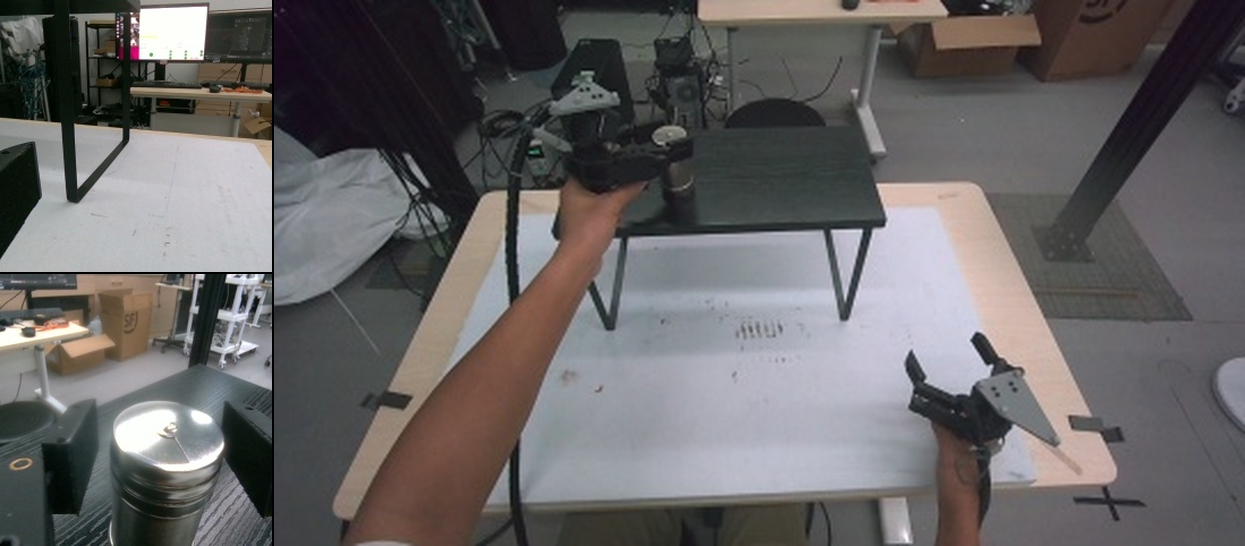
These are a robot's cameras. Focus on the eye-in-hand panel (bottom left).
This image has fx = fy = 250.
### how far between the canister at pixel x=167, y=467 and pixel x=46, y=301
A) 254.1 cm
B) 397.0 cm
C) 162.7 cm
A) 254.1 cm

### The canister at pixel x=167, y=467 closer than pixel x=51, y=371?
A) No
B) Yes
B) Yes

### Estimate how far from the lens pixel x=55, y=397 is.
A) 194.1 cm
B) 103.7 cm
A) 194.1 cm

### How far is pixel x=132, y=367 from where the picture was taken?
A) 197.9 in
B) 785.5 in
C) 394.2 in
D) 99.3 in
D) 99.3 in

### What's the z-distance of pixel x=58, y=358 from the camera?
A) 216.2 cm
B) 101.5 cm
A) 216.2 cm

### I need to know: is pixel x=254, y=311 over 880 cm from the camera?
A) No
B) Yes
A) No

